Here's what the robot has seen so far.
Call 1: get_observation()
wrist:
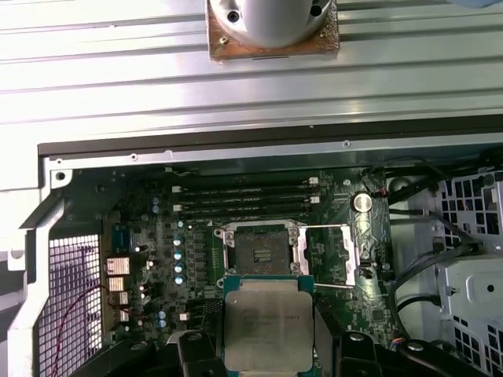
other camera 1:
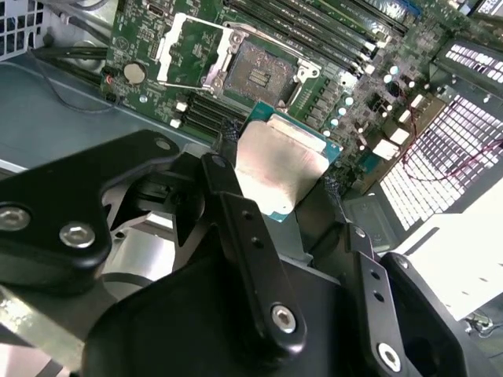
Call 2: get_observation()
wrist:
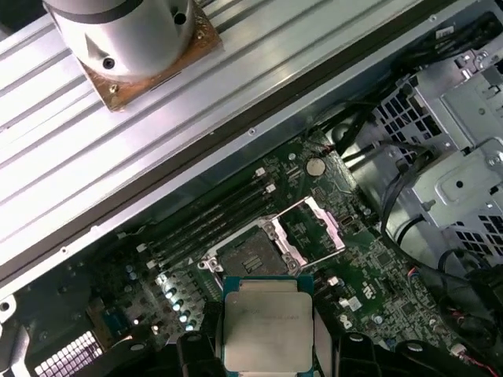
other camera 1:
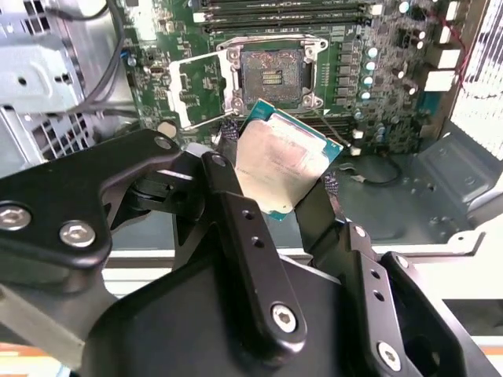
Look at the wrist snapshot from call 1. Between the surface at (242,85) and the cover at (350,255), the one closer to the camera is the cover at (350,255).
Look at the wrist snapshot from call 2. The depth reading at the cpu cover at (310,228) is 0.337m.
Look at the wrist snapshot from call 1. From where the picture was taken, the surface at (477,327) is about 0.302m away.
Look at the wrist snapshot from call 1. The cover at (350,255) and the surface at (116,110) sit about 0.317m from each other.
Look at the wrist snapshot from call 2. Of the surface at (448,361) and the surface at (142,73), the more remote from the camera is the surface at (142,73).
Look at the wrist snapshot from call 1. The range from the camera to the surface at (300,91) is 0.378m.
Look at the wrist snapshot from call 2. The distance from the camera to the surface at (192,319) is 0.330m.
